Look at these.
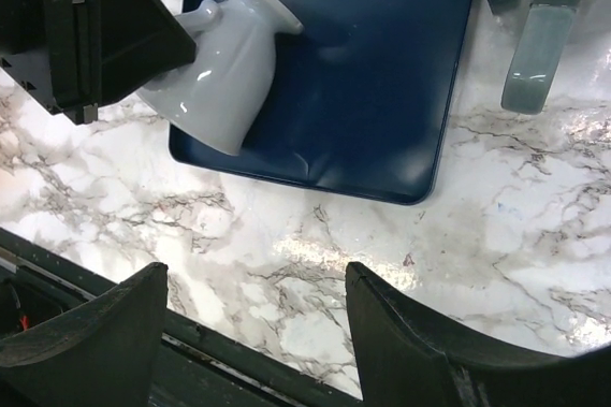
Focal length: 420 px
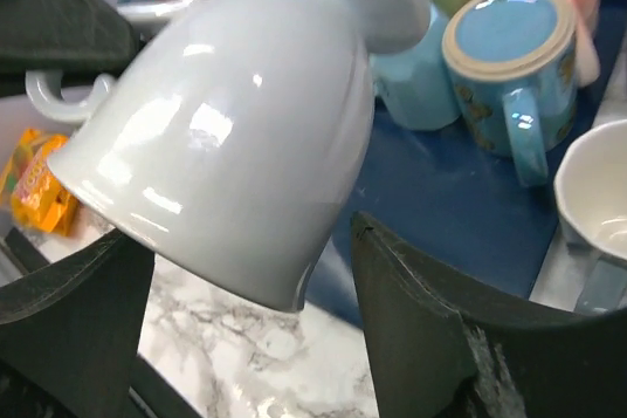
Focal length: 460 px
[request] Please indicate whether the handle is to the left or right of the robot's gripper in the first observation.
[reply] right
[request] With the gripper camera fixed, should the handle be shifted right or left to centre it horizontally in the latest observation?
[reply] left
